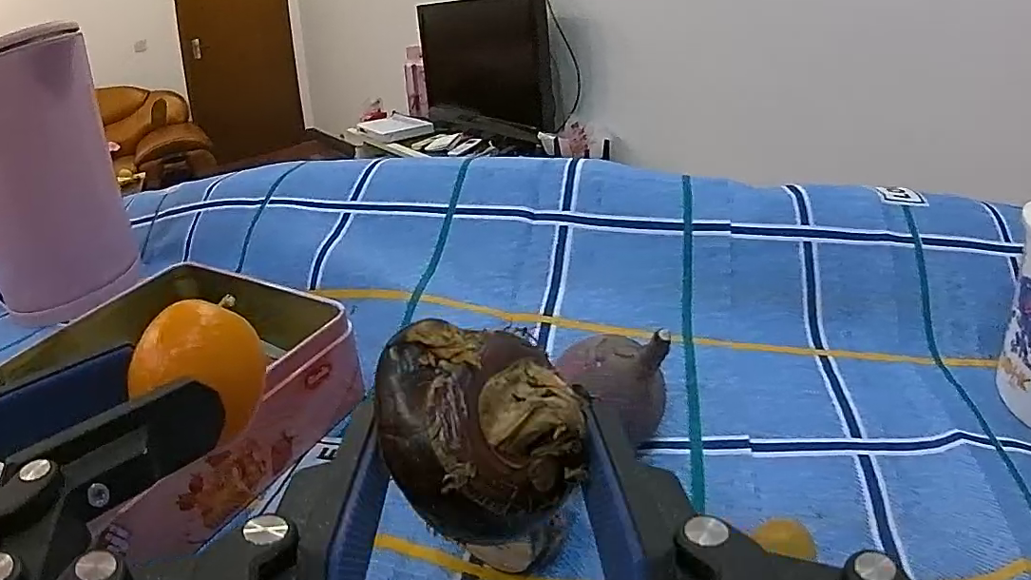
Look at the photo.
Operator: If you removed whichever of the dark wrinkled fruit at (481, 430) or the small orange fruit at (200, 340) is further left in the image, which would remain?
Robot: The dark wrinkled fruit
Operator: Which way should the wrist shift in the image, left or right, to go from hovering above the dark wrinkled fruit at (481, 430) to hovering above the small orange fruit at (200, 340)?
Robot: Left
Operator: Going by the picture, should the tray at (312, 387) be shifted left or right to make it less off-centre?
Robot: Right
